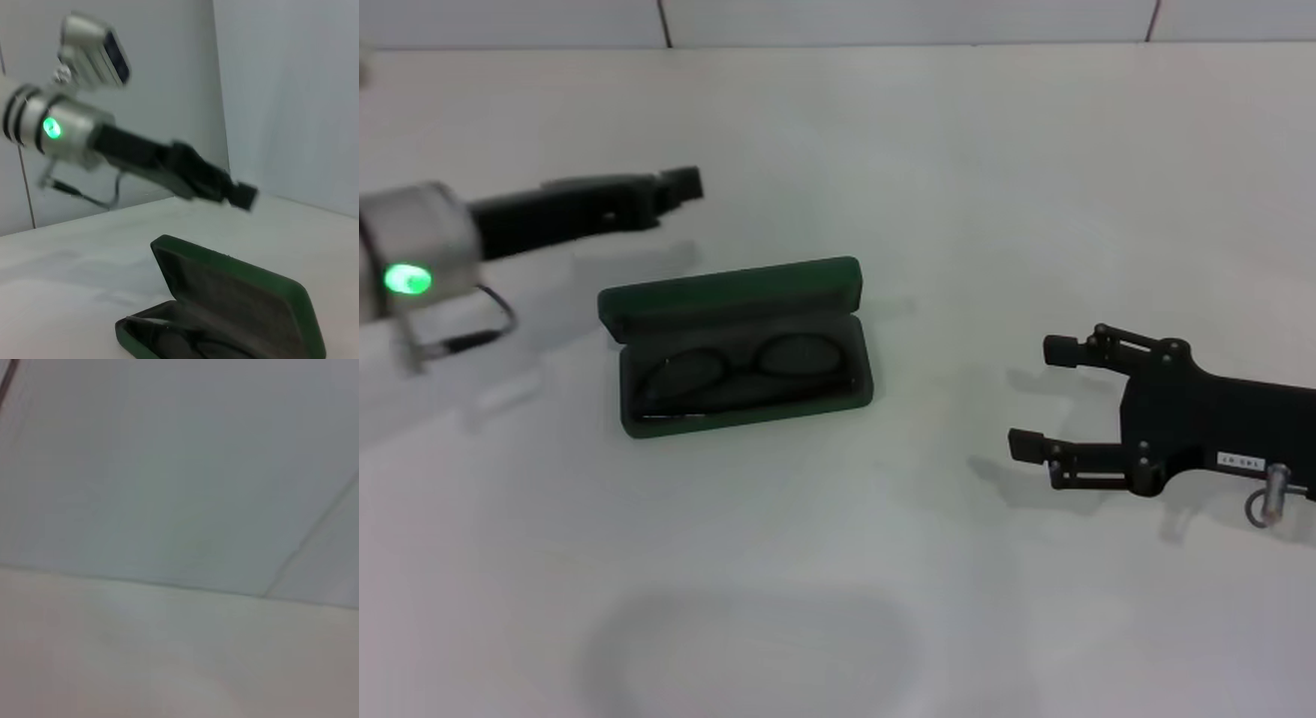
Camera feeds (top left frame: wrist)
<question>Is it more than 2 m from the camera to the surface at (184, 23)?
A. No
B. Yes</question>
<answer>A</answer>
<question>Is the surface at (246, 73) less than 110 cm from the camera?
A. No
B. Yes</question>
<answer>B</answer>
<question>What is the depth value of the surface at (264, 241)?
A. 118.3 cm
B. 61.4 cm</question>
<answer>B</answer>
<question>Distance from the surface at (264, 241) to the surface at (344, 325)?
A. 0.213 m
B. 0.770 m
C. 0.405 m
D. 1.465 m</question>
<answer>A</answer>
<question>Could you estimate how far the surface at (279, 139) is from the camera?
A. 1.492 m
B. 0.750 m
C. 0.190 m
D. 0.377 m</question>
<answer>B</answer>
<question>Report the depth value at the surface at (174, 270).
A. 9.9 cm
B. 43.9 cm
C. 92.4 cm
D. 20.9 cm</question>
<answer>B</answer>
